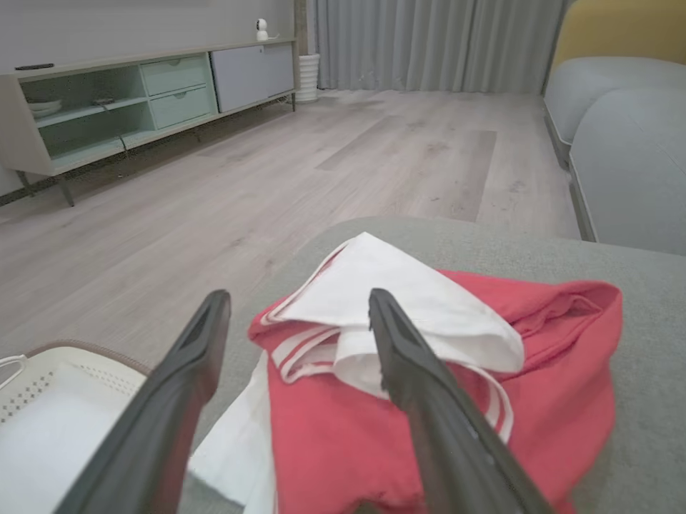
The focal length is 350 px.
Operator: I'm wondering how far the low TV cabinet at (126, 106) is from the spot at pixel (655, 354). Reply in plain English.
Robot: 198.7 cm or so.
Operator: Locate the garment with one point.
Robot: (554, 400)
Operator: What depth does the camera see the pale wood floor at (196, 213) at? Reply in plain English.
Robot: Somewhere near 126.4 cm.
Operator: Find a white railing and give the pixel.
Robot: This image doesn't seem to have a white railing in it.
